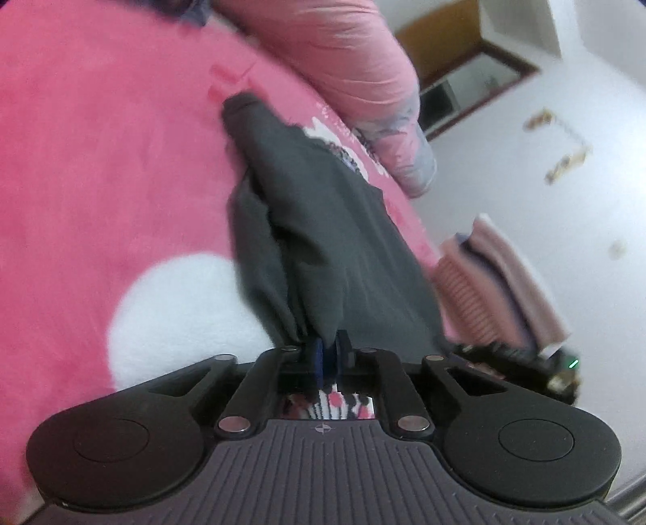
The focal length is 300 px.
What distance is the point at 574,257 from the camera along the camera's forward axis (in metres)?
1.171

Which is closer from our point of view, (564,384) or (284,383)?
(284,383)

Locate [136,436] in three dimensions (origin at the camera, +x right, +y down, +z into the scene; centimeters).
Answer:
(-4.1, 3.7, 4.9)

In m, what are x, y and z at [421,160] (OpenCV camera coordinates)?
(0.358, -0.393, 1.040)

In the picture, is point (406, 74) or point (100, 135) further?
point (406, 74)

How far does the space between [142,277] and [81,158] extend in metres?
0.060

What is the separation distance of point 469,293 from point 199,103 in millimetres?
560

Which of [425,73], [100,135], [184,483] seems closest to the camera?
[184,483]

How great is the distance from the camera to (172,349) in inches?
3.53

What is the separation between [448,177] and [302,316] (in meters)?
1.953

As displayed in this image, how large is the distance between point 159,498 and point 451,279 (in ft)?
2.068

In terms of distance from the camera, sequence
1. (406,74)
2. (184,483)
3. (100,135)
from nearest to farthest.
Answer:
(184,483)
(100,135)
(406,74)

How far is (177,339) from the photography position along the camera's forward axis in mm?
94

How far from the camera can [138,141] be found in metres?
0.124

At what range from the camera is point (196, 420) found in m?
0.062

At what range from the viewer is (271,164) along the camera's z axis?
0.192m

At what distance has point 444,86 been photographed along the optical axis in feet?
7.955

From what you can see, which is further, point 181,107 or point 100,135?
point 181,107

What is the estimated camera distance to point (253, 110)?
0.726 feet

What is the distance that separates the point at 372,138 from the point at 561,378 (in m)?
0.842

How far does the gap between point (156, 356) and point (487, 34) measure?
10.817ft

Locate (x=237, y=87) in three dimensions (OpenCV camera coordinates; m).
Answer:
(-0.105, -0.215, 0.307)

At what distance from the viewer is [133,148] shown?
11.8 cm
